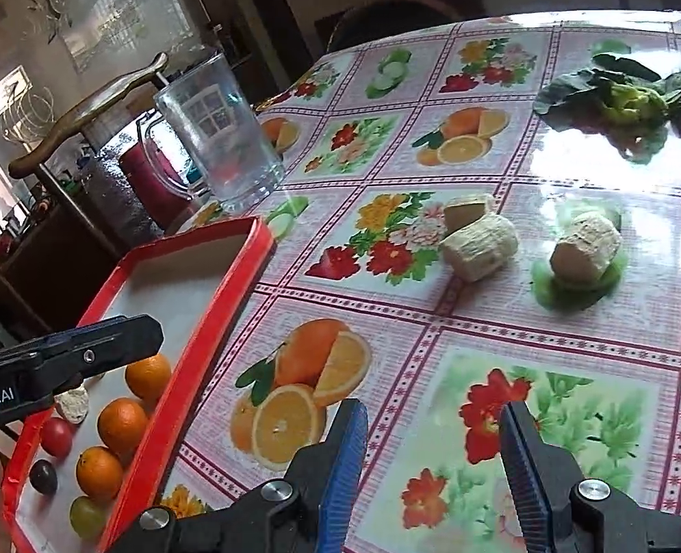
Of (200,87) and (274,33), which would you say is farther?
(274,33)

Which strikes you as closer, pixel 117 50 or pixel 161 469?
pixel 161 469

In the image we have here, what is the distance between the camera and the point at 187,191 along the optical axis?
0.43 m

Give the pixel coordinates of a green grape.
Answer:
(85,515)

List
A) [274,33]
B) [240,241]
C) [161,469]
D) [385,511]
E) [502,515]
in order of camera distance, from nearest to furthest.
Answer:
[502,515], [385,511], [161,469], [240,241], [274,33]

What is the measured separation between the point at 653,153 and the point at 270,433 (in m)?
0.30

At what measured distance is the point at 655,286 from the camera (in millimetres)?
159

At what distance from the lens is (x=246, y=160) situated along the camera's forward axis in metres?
0.40

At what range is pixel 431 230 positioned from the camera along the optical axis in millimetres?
262

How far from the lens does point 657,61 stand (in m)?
0.27

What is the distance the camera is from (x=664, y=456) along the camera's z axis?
0.11 m

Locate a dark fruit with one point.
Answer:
(44, 476)

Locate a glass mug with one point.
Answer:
[219, 132]

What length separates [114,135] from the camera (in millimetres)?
722

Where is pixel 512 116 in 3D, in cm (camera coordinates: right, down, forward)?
(14.0, -14.0, 32.0)

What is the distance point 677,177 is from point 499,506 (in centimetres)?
22.5

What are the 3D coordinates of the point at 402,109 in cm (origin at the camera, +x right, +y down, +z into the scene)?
(5.8, -17.2, 40.7)

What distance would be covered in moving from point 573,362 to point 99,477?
10.65 inches

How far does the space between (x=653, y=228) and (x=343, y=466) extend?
205 mm

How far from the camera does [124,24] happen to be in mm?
1253

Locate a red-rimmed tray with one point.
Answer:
(198, 324)
